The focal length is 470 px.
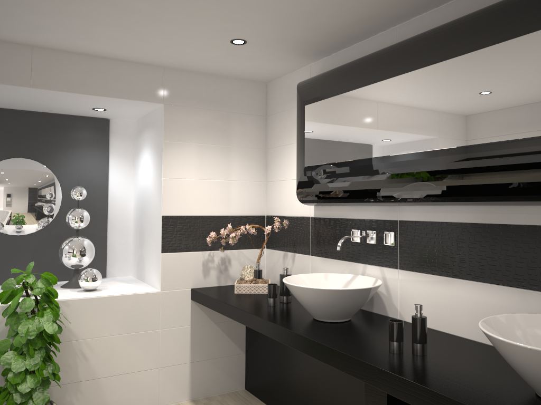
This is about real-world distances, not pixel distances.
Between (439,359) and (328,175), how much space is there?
48.3 inches

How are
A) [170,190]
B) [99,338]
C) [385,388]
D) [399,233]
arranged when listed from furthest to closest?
[170,190], [99,338], [399,233], [385,388]

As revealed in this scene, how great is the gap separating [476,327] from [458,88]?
3.66 ft

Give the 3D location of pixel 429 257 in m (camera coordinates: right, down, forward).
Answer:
(0.83, 0.37, 2.46)

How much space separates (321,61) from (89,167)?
2.16 m

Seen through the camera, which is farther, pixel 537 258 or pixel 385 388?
pixel 537 258

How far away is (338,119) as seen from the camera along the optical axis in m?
2.72

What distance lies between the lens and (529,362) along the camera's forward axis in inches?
56.4

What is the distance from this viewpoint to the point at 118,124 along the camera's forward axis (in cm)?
418

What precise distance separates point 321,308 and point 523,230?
105cm

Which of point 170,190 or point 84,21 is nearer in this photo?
point 84,21

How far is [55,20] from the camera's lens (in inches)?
105

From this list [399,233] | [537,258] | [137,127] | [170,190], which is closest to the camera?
[537,258]

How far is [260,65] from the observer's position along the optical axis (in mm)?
3487

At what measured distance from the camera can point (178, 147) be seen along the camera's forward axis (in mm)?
3571

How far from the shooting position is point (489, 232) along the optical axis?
2162mm

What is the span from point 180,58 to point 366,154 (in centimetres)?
160

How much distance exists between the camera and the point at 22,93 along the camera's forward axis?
3224 millimetres

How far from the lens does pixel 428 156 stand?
2159 millimetres

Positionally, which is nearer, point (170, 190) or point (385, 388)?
point (385, 388)

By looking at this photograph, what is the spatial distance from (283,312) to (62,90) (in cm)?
207

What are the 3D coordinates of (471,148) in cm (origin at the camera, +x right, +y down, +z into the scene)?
(84, -16, 197)

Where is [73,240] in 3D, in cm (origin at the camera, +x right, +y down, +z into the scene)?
(-151, 41, 358)
